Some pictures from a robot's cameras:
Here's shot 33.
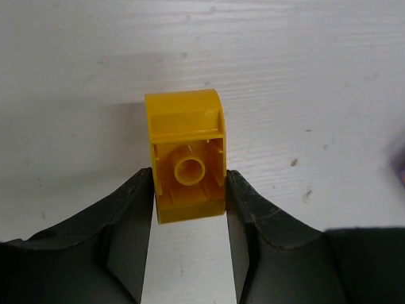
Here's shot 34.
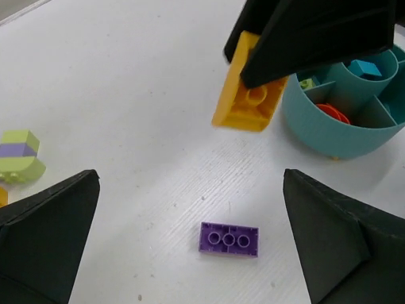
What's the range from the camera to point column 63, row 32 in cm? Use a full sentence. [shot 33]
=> The distance from the camera to point column 63, row 32 is 14.8 centimetres.
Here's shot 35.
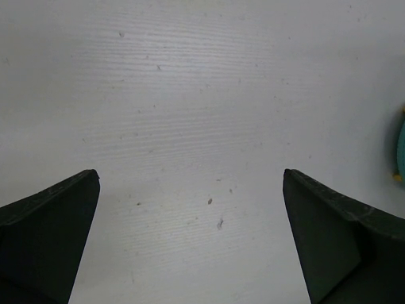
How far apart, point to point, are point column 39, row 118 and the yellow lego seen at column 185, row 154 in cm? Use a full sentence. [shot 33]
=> The yellow lego seen at column 185, row 154 lies at a distance from point column 39, row 118 of about 8.1 centimetres.
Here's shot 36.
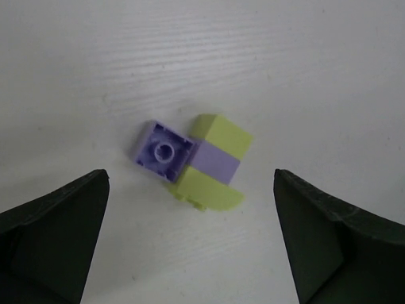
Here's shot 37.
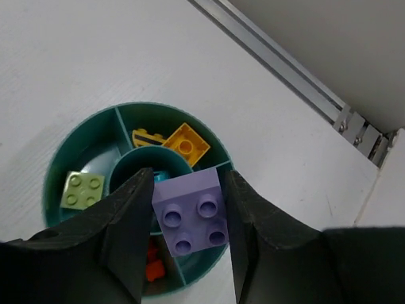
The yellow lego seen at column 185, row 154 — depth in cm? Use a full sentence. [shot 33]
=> In camera coordinates, the yellow lego seen at column 185, row 154 has a depth of 13.2 centimetres.
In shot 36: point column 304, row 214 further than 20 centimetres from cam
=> No
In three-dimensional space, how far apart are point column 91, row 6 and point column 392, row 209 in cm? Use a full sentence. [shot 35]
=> The actual distance between point column 91, row 6 and point column 392, row 209 is close to 43.4 centimetres.
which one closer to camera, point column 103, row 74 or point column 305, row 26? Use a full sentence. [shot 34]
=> Weighing point column 103, row 74 against point column 305, row 26 for camera distance, the nearer is point column 305, row 26.
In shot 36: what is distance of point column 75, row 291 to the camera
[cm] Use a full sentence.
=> Along the camera's viewing axis, point column 75, row 291 is 11.5 centimetres out.
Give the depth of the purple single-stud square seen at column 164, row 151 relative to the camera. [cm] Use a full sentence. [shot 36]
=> From the lens, the purple single-stud square seen at column 164, row 151 is about 20.8 centimetres away.
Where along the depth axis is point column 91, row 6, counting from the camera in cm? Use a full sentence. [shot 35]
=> As far as I can tell, point column 91, row 6 is 24.4 centimetres from the camera.
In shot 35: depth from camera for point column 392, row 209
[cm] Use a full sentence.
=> Point column 392, row 209 appears at a camera distance of 42.0 centimetres.
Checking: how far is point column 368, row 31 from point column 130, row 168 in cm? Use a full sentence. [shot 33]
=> A string stretched from point column 368, row 31 to point column 130, row 168 would measure 16.9 centimetres.
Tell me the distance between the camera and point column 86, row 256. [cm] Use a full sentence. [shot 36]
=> Measured from the camera, point column 86, row 256 is 12.5 centimetres away.
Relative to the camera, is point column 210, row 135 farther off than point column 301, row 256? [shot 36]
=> Yes
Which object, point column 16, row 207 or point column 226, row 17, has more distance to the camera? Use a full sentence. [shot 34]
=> As for point column 16, row 207 and point column 226, row 17, the farther away is point column 226, row 17.
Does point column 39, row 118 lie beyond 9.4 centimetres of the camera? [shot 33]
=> Yes
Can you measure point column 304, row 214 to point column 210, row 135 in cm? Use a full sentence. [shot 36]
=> The 3D distance between point column 304, row 214 and point column 210, row 135 comes to 10.5 centimetres.
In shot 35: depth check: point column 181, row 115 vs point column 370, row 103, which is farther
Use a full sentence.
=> Of point column 181, row 115 and point column 370, row 103, the more remote from the camera is point column 370, row 103.
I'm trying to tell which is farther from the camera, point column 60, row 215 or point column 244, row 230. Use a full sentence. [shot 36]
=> For point column 60, row 215 versus point column 244, row 230, the deeper object is point column 244, row 230.
